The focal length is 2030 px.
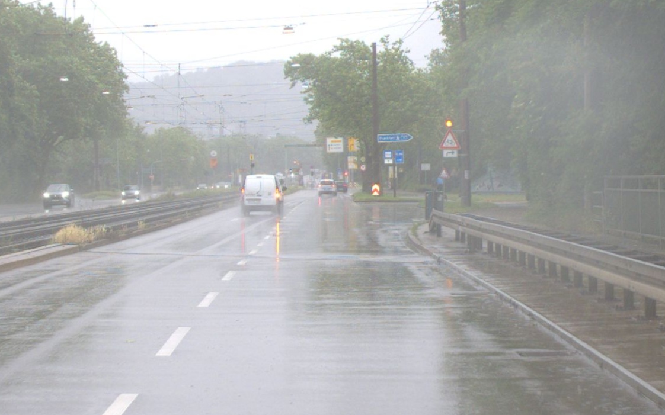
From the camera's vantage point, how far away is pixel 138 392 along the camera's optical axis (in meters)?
14.2

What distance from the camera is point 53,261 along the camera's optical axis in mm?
34496

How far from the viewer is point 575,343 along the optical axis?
1901cm

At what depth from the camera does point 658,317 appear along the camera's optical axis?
1920 cm

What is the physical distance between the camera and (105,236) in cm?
4466

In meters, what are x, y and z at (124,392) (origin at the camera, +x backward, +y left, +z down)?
(-13.89, 1.42, 1.26)

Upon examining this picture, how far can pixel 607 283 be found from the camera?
2330cm

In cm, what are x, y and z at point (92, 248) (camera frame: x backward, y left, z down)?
(-4029, 476, 80)

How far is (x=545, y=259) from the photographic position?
98.8 feet

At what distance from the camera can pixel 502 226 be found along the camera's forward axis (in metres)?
33.7

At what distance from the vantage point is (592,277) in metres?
24.6

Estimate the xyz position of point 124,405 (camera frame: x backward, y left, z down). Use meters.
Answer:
(-13.13, 1.34, 1.27)
